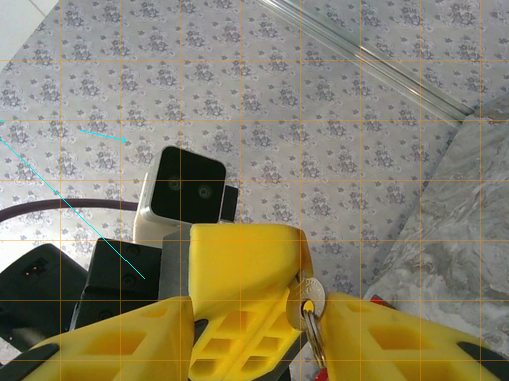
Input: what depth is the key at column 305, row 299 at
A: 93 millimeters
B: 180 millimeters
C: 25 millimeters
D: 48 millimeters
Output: A: 93 millimeters
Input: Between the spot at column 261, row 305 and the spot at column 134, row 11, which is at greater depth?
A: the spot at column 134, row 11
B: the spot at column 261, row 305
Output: A: the spot at column 134, row 11
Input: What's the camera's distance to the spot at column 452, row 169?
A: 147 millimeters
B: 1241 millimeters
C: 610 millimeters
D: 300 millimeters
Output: C: 610 millimeters
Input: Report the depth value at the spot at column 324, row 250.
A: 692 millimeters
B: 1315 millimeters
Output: A: 692 millimeters
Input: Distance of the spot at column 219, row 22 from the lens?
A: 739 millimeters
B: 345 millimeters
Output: A: 739 millimeters
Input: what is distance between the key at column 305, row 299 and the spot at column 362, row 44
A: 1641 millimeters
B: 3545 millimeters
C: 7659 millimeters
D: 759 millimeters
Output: D: 759 millimeters
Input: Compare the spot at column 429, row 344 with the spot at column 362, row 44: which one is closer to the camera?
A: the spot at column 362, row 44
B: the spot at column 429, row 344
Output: B: the spot at column 429, row 344
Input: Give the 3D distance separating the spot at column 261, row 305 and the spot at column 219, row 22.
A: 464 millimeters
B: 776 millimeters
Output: B: 776 millimeters
